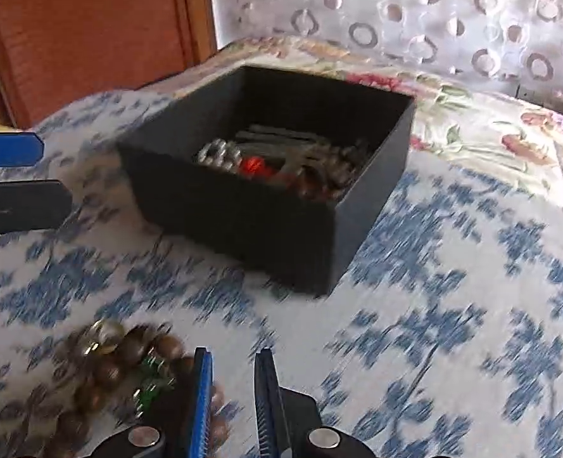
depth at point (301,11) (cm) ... 191.2
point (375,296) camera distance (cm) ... 18.1
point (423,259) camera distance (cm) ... 19.8
